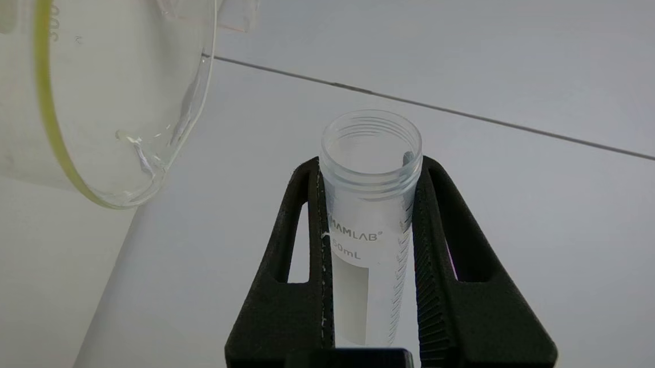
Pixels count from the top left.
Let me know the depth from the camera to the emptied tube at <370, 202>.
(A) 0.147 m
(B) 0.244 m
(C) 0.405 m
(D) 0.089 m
(A)

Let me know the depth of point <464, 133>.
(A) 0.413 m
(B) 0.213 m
(A)

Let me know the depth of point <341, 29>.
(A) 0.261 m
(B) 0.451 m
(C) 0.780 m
(B)

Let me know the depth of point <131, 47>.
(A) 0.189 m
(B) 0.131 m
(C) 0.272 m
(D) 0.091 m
(C)

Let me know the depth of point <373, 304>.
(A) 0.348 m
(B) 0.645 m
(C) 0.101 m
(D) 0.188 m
(D)

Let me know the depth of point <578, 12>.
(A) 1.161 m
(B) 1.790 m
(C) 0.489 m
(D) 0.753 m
(C)

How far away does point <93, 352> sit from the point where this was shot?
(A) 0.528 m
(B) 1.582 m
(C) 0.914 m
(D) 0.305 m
(D)

